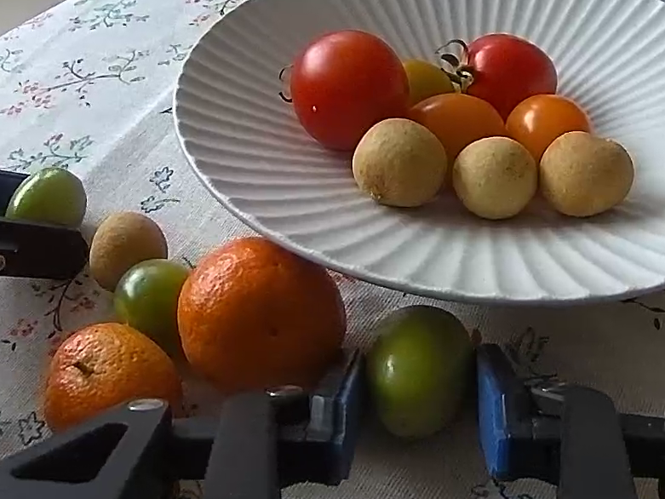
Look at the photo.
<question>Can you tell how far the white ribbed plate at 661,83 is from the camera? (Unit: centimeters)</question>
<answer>Approximately 23.0 cm.</answer>
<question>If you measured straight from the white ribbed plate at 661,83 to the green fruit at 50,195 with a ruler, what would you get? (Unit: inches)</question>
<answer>Best guess: 8.9 in.</answer>
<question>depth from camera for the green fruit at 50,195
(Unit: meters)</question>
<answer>Roughly 0.185 m.</answer>
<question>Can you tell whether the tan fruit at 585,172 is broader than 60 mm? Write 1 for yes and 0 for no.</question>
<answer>0</answer>
